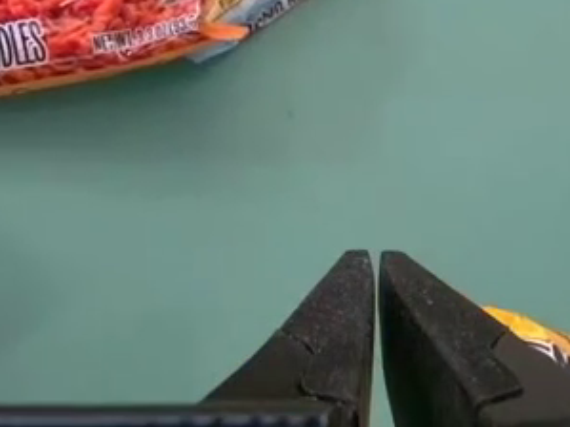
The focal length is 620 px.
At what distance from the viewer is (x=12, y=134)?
0.767 ft

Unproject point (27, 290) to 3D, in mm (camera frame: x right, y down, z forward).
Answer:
(-88, 26, 219)

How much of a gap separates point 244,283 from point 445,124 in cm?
11.6

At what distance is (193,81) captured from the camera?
0.256m

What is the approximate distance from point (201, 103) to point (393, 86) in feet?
0.286

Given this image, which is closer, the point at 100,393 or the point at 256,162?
the point at 100,393

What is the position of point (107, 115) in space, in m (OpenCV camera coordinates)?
(-0.069, -0.039, 0.244)

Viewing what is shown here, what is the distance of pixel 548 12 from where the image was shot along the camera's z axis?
1.014ft

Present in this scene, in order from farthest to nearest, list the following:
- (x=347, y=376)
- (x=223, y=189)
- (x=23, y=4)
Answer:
(x=223, y=189) > (x=23, y=4) > (x=347, y=376)

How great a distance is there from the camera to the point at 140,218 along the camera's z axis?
234 millimetres

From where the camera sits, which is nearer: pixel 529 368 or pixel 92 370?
pixel 529 368

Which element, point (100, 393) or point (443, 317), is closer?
point (443, 317)

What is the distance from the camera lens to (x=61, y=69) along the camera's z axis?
212mm

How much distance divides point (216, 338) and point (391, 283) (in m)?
0.146

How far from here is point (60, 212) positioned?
0.751 ft

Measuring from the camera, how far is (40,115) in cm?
23.8

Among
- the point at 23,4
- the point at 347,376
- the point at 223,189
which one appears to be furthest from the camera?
the point at 223,189

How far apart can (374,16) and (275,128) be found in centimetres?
7.9

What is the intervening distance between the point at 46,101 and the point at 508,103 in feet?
0.666

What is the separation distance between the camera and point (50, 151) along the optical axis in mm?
235

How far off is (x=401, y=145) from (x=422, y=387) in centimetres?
20.0

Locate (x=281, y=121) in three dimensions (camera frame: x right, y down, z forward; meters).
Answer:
(-0.001, -0.039, 0.258)

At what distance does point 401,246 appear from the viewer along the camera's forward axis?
9.91 inches
